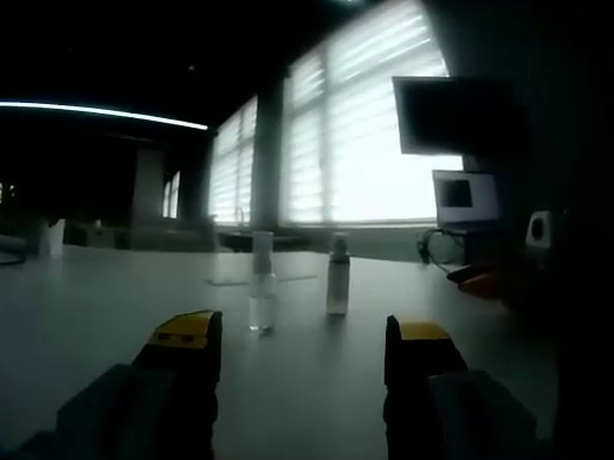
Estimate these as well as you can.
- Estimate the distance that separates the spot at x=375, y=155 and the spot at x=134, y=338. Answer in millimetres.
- Roughly 1668 millimetres.
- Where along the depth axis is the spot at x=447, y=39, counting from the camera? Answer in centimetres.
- The depth is 104.7 centimetres.
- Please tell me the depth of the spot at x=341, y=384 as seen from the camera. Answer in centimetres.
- Looks like 18.1 centimetres.
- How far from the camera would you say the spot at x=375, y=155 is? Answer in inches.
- Maybe 63.6 inches.
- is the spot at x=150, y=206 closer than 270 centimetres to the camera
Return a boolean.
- False
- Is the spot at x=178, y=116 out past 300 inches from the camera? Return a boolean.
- False
